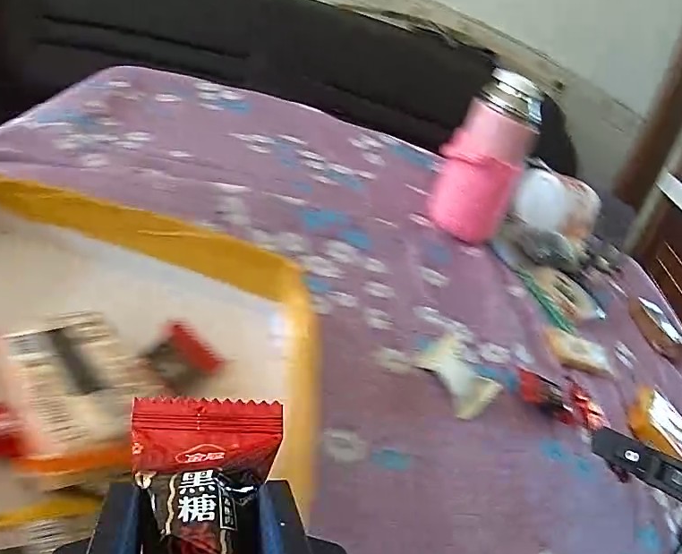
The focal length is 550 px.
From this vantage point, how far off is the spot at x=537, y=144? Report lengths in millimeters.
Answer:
1637 millimeters
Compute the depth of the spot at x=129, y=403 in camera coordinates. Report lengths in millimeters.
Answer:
201 millimeters
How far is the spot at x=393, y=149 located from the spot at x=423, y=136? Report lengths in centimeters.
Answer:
91.2 centimeters
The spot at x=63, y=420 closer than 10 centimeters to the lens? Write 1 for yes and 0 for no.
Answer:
0
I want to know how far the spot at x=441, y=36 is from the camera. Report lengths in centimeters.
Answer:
168.4 centimeters
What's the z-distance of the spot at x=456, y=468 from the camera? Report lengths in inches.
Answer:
12.5 inches
